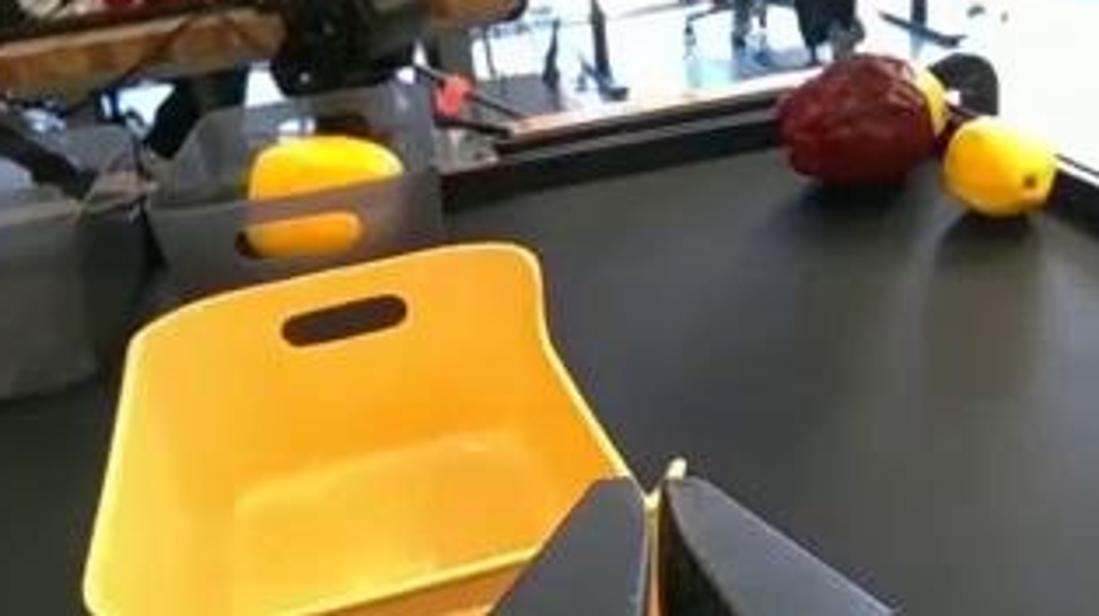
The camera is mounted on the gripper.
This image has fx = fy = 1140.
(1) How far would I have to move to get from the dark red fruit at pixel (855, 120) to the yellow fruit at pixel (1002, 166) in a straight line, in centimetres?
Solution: About 8.7 centimetres apart.
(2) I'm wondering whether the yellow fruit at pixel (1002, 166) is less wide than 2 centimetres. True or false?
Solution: false
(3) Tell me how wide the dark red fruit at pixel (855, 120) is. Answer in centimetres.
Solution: 8.0 centimetres wide.
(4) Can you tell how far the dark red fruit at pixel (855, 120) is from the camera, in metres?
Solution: I'd say 0.624 metres.
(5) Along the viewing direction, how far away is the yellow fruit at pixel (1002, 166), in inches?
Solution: Its depth is about 22.5 inches.
